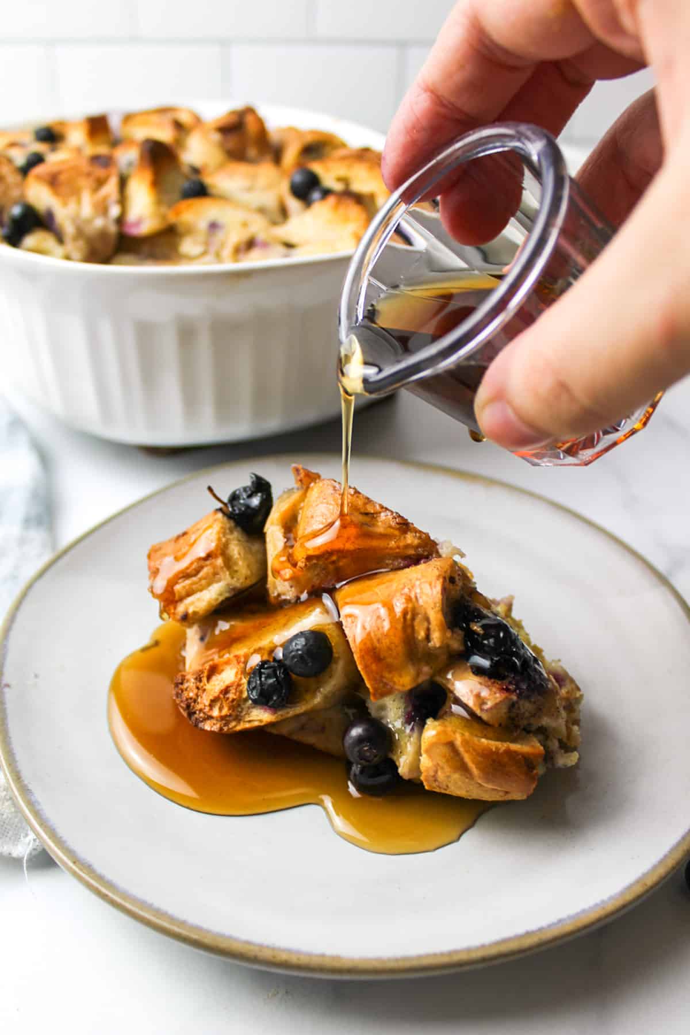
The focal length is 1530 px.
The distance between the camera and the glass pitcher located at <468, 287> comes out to 0.381 m.
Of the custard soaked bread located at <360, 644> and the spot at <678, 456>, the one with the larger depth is the spot at <678, 456>.
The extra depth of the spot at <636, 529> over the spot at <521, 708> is 0.139 m.
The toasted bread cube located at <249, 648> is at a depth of 0.390 m.
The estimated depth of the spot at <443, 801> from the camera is 0.378 m.
